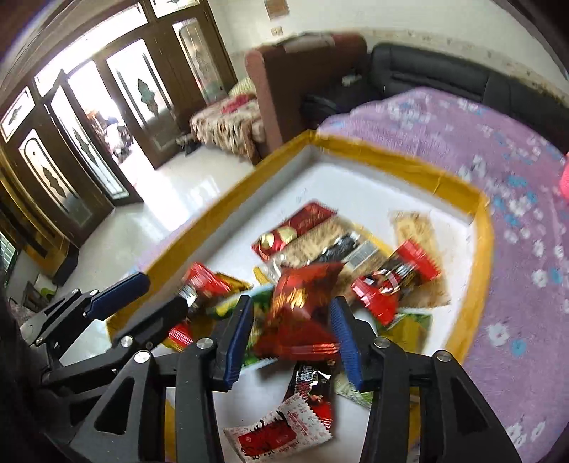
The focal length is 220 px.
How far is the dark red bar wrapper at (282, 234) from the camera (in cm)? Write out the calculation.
Actual size ≈ 8.0 cm
Opposite edges: (256, 252), (325, 206)
Apparent size = sqrt((325 - 256)^2 + (252 - 206)^2) = 83 px
Distance = focal length * actual size / apparent size = 220 * 8.0 / 83 = 21.2 cm
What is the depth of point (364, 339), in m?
0.080
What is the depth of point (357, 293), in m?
0.138
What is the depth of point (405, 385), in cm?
5.1
